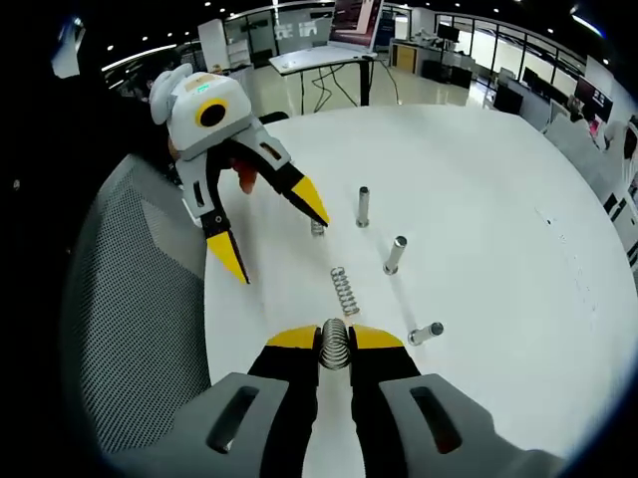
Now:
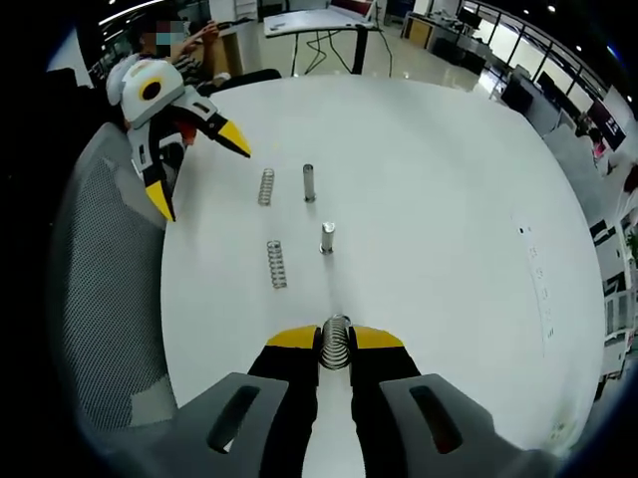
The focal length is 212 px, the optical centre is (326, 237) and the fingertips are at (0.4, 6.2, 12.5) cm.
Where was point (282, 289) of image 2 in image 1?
[353, 315]
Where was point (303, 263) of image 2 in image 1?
[370, 285]
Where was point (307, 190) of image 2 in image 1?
[361, 215]
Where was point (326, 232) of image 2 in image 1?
[397, 247]
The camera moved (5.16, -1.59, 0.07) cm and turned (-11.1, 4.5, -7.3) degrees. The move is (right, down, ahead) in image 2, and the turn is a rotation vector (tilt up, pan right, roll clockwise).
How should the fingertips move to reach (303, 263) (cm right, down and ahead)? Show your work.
In image 1: (370, 285)
Lens distortion: small
Corrected for the turn = (370, 285) rotated by (11.1, -4.5, 7.3) degrees = (348, 247)
Disparity in x = 348 - 303 = 45 px
Pixels from centre = 348 - 326 = 22 px
Depth = (focal length * move right - pixels from centre * move ahead) / disparity = (212 * 5.16 - 22 * 0.07) / 45 = (1093.92 - 1.54) / 45 = 1092.38 / 45 = 24.3 cm
Right of the camera = (x - centre x) * depth / focal length = (303 - 326) * 24.3 / 212 = -2.6 cm
Down from the camera = (y - centre y) * depth / focal length = (263 - 237) * 24.3 / 212 = 3.0 cm
Offset = (right, down, depth) - fingertips = (-2.6, 3.0, 24.3) - (0.4, 6.2, 12.5) = (-3.0, -3.2, 11.8) cm
If I closed now, would that point be between the fingertips? no
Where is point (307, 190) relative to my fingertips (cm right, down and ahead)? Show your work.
In image 1: (361, 215)
Lens distortion: small
Corrected for the turn = (361, 215) rotated by (11.1, -4.5, 7.3) degrees = (350, 176)
Disparity in x = 350 - 307 = 43 px
Pixels from centre = 350 - 326 = 24 px
Depth = (focal length * move right - pixels from centre * move ahead) / disparity = (212 * 5.16 - 24 * 0.07) / 43 = (1093.92 - 1.68) / 43 = 1092.24 / 43 = 25.4 cm
Right of the camera: about -2.4 cm
Down from the camera: about -5.7 cm
Offset = (right, down, depth) - fingertips = (-2.4, -5.7, 25.4) - (0.4, 6.2, 12.5) = (-2.8, -11.9, 12.9) cm
If I closed now, would that point be between the fingertips? no
